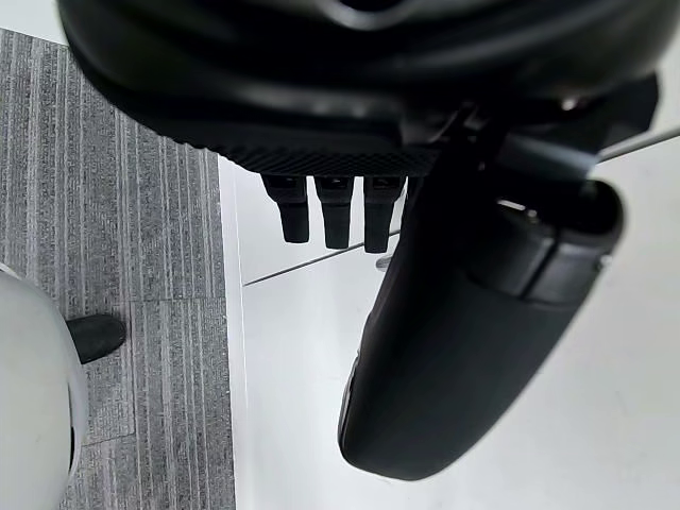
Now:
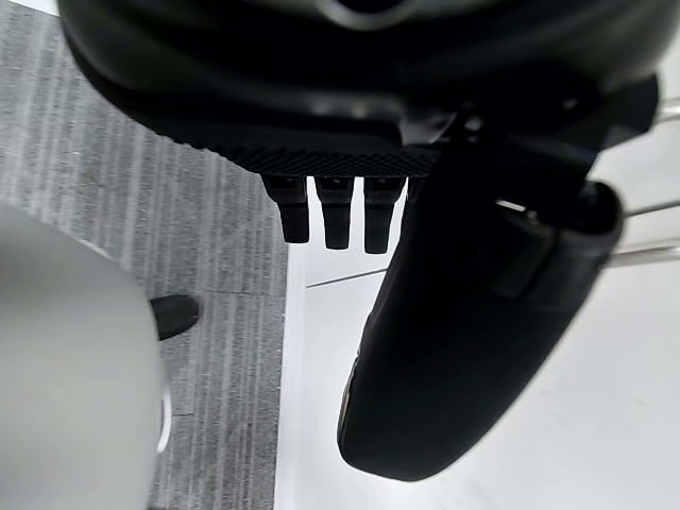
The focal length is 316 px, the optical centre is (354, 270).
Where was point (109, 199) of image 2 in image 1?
[6, 210]
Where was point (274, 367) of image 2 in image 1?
[220, 371]
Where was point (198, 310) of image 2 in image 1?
[125, 325]
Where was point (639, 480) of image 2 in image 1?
[536, 427]
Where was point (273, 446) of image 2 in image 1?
[228, 451]
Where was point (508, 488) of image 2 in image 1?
hidden
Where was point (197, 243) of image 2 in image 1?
[115, 251]
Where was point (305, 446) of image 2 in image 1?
[259, 446]
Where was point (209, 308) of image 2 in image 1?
[138, 319]
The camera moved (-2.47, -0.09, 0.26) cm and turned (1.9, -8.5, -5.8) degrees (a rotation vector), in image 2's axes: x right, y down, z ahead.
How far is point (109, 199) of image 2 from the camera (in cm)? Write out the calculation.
In image 1: (6, 210)
Lens distortion: too large to triangulate
Estimated depth: about 52.9 cm
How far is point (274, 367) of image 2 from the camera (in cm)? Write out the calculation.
In image 1: (220, 371)
Lens distortion: small
With the camera's turn undone = (220, 371) rotated by (-1.9, 8.5, 5.8) degrees = (262, 366)
Parallax in x = 262 - 274 = -12 px
Pixels from centre = 262 - 354 = -92 px
Depth = (focal length * move right - pixels from centre * move ahead) / parallax = (316 * (-2.47) - (-92) * 0.26) / (-12) = (-780.52 - (-23.92)) / (-12) = -756.6 / (-12) = 63.1 cm
